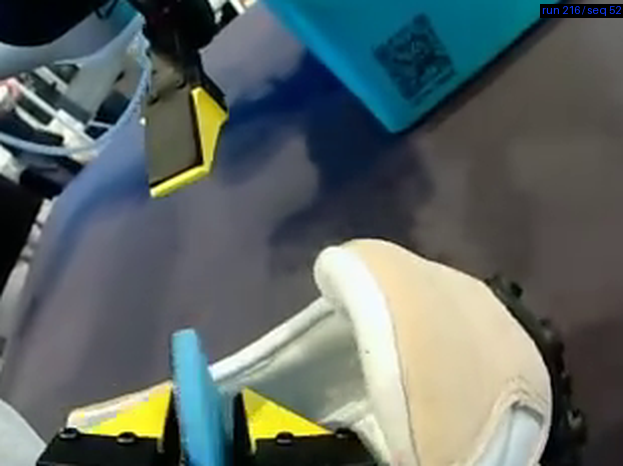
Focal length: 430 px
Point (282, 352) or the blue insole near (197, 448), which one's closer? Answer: blue insole near (197, 448)
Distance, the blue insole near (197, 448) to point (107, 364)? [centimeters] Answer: 30.3
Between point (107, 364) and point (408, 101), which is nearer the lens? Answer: point (408, 101)
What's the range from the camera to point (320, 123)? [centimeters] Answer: 34.4
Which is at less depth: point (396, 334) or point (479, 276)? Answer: point (396, 334)
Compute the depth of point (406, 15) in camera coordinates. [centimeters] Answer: 22.1
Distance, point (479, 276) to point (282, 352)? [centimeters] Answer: 11.2
